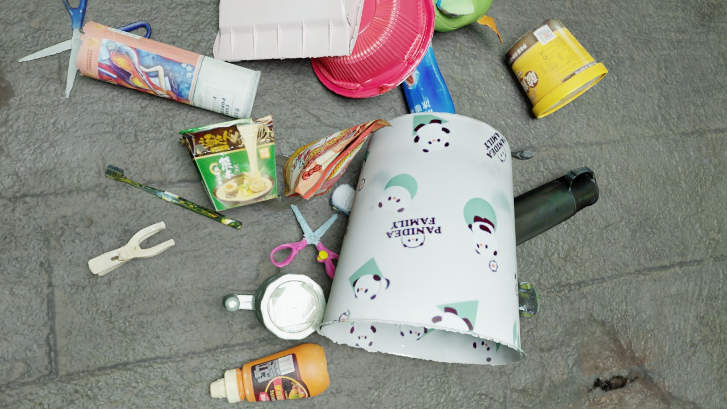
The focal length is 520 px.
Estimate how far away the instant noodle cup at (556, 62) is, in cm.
80.4
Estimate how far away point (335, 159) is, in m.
0.608
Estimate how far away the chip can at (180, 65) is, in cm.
67.7
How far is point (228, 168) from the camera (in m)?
0.618
